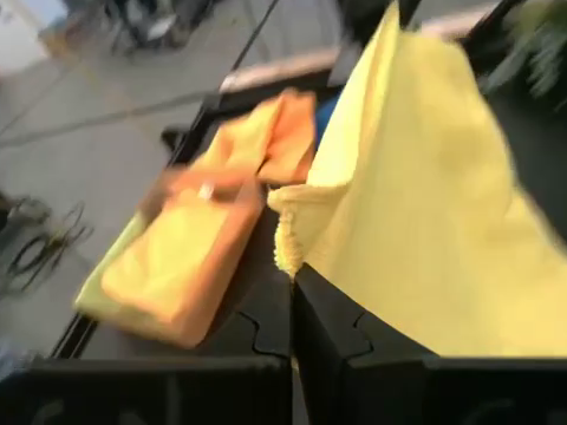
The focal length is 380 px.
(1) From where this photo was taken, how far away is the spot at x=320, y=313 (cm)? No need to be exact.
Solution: 8
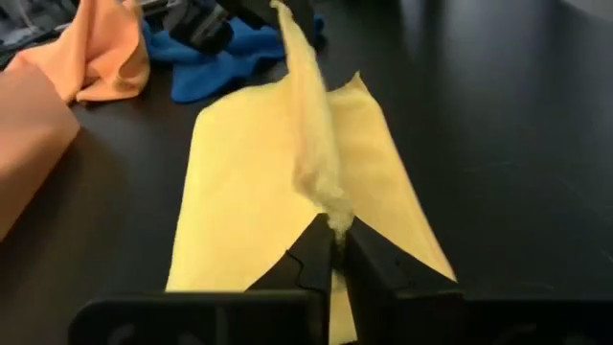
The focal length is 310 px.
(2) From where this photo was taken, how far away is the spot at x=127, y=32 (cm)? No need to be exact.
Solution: 38
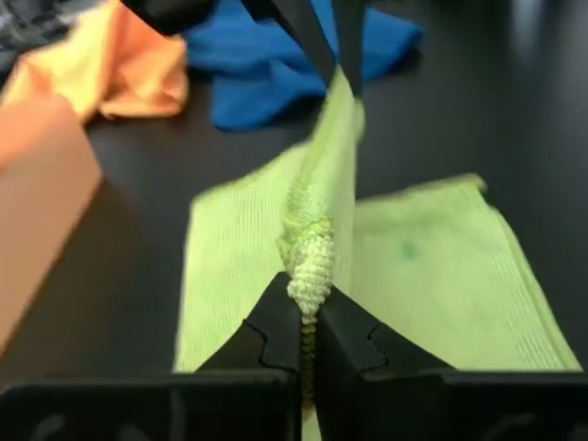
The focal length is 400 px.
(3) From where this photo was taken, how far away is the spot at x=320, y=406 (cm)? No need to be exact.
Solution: 8
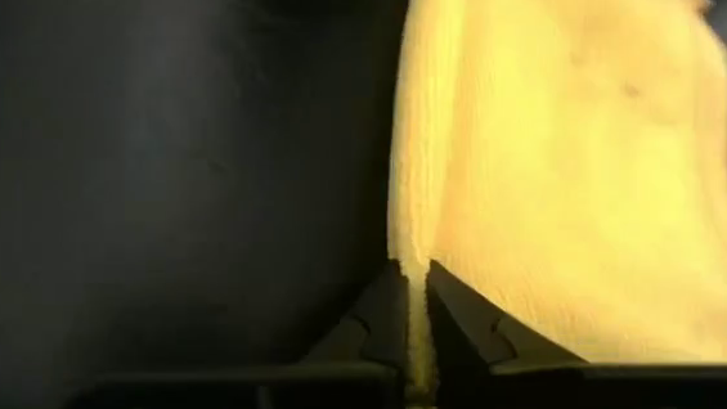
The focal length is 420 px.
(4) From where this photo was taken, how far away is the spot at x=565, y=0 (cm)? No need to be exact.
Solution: 17
